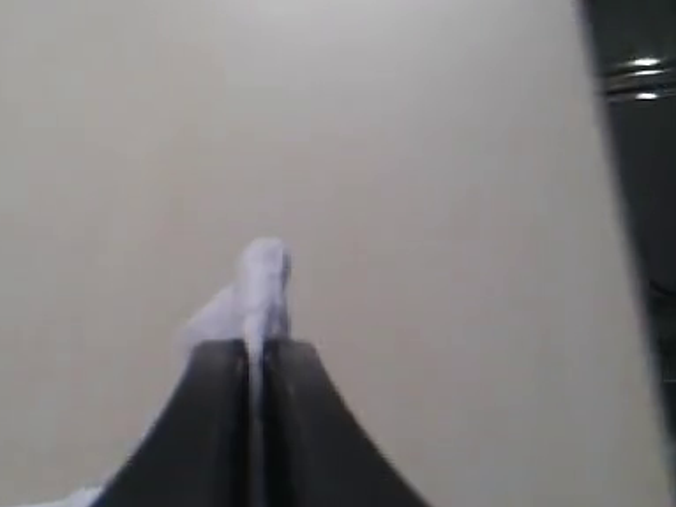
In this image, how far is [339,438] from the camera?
9.2cm

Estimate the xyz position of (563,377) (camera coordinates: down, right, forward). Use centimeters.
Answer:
(4.0, 7.3, 30.1)

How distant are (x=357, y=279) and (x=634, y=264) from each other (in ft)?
0.310

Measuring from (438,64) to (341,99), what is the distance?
0.042 metres

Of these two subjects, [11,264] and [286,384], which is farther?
[11,264]

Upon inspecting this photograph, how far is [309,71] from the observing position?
0.363m

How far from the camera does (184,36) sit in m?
0.381

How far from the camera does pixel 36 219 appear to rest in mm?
357

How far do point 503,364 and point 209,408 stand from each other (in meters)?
0.222

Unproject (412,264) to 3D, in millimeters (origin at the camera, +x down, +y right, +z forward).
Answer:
(4, 27, 324)

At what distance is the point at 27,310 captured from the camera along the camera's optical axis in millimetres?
341

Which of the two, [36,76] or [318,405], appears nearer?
[318,405]

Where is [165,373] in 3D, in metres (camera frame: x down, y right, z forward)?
(0.044, -0.064, 0.322)

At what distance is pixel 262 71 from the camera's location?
0.367 metres

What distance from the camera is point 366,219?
333 millimetres

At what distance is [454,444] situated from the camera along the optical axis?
0.980 ft

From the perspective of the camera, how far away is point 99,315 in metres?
0.335

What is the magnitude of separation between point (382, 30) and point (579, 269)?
0.129 meters

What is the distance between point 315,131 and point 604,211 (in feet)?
0.370

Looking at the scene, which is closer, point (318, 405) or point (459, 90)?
point (318, 405)

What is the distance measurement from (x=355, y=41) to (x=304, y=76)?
27mm
